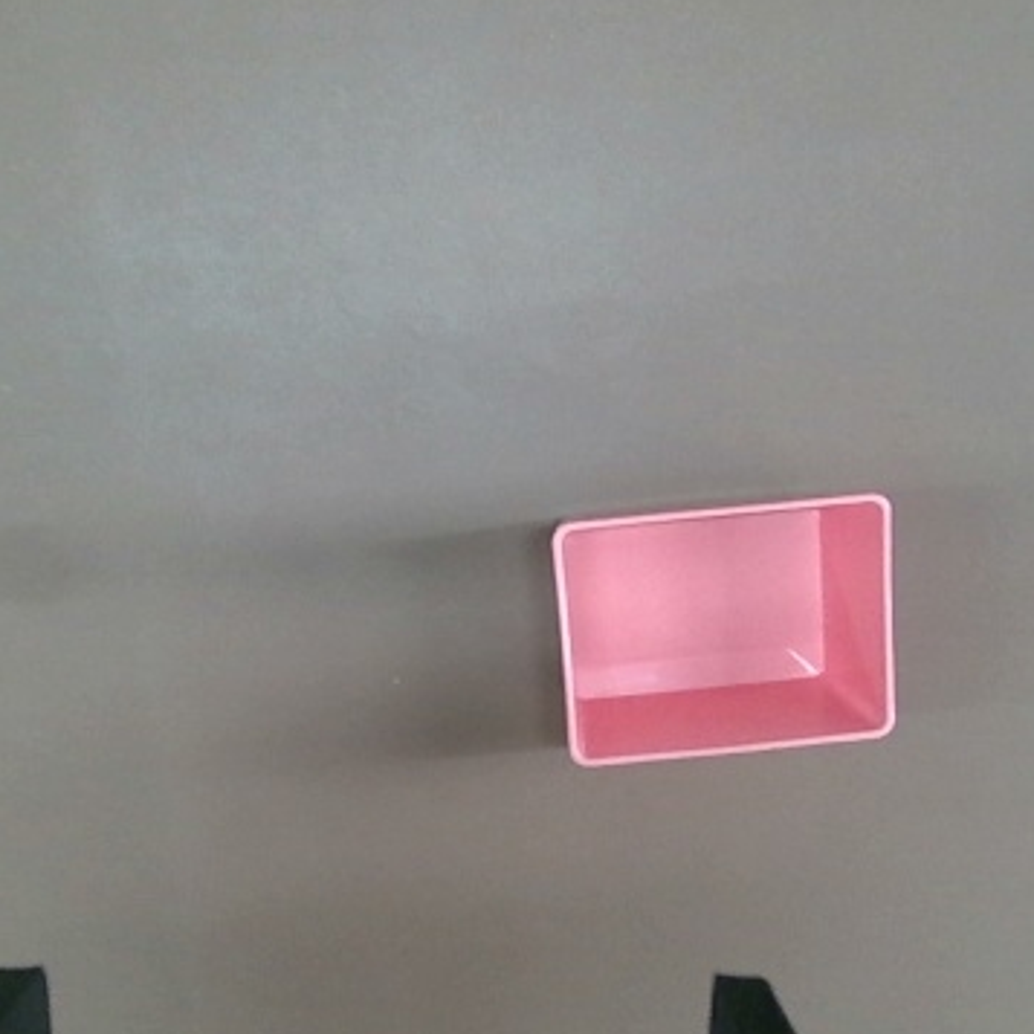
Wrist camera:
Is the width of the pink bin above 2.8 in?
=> yes
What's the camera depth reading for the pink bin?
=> Close to 21.9 in.
